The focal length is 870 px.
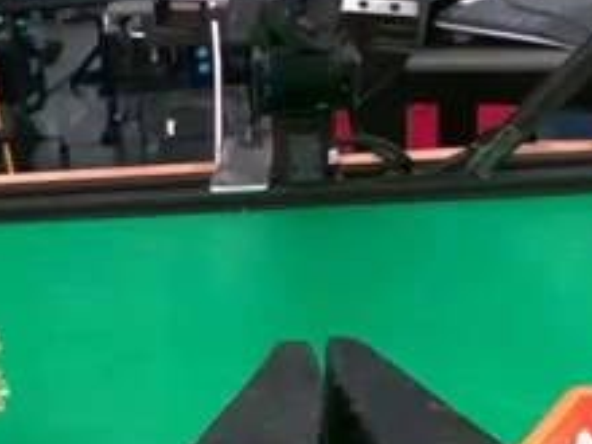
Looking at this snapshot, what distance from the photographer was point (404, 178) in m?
0.774

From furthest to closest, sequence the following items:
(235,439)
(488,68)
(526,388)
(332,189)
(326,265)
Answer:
1. (488,68)
2. (332,189)
3. (326,265)
4. (526,388)
5. (235,439)

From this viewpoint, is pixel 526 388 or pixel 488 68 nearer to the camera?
pixel 526 388

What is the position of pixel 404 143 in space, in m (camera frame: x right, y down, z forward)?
(0.136, -0.100, 1.150)

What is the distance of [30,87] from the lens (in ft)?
11.220

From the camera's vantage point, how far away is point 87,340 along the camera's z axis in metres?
0.540

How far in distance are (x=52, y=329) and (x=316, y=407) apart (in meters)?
0.500

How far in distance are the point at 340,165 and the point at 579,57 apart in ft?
0.718

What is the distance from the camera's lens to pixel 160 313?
571 mm

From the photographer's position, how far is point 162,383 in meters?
0.484

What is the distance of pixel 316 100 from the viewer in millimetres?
741

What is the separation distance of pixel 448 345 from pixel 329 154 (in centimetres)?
29.3

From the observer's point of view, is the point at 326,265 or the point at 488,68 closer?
the point at 326,265

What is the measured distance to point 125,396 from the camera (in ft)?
1.550

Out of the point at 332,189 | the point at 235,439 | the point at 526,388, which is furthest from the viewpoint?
the point at 332,189

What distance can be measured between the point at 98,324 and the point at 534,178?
404 mm

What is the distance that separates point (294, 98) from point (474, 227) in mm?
181

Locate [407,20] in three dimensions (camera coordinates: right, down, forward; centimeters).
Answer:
(7.1, -13.1, 58.1)

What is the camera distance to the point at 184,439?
1.411ft

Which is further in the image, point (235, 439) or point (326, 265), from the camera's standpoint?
point (326, 265)

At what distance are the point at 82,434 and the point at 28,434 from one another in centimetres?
2.9

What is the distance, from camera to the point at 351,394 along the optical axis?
0.295 ft

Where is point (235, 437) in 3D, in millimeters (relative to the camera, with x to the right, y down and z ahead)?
(-6, 19, 78)
